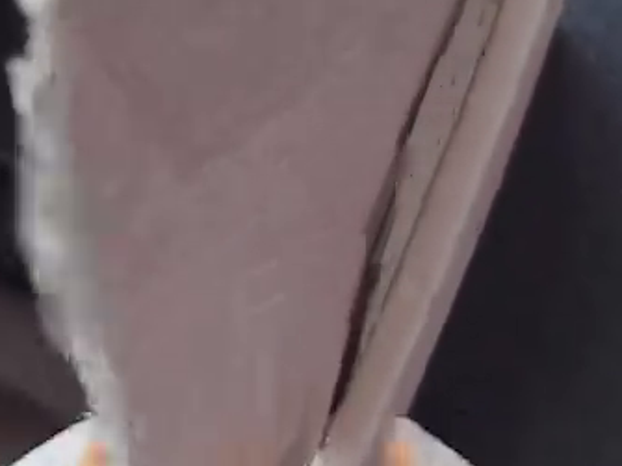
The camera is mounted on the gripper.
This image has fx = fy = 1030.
The photo places the spot at (x=485, y=12) at a depth of 0.132 m.
A straight line from the spot at (x=470, y=325) to the spot at (x=567, y=188) would be 0.037 m long.
Along the camera's viewing axis, the spot at (x=470, y=325) is 0.216 m out.
As far as I can tell, the spot at (x=589, y=400) is 0.209 m from the camera.
From where the picture was taken, the spot at (x=481, y=379) is about 0.214 m away.
